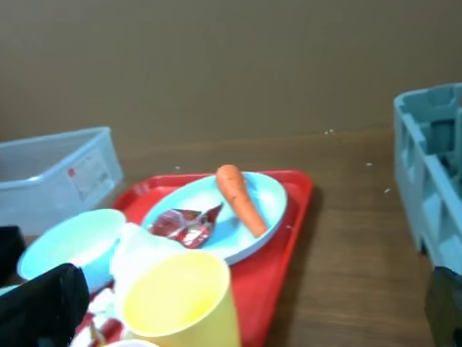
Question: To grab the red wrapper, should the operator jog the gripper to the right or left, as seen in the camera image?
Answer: Left.

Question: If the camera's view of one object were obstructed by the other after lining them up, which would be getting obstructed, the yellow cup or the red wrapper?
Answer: The red wrapper.

